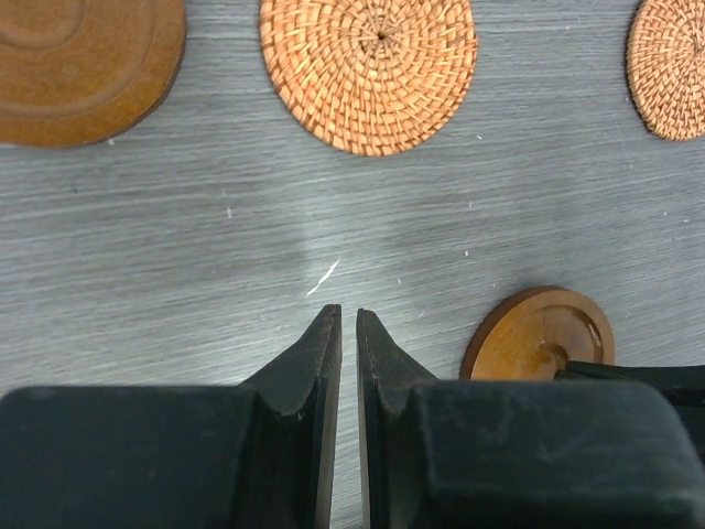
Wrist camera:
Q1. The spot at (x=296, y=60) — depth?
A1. roughly 0.191 m

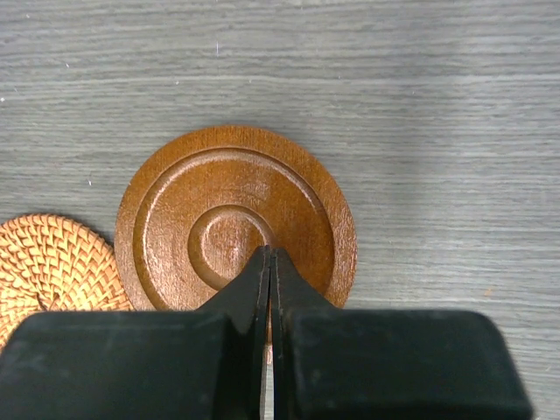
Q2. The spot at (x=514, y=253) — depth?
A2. roughly 0.147 m

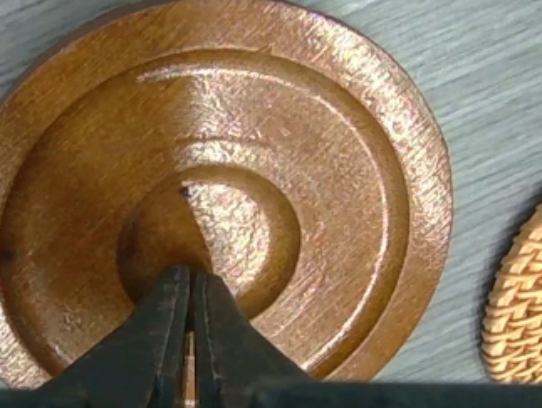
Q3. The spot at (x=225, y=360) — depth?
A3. roughly 0.090 m

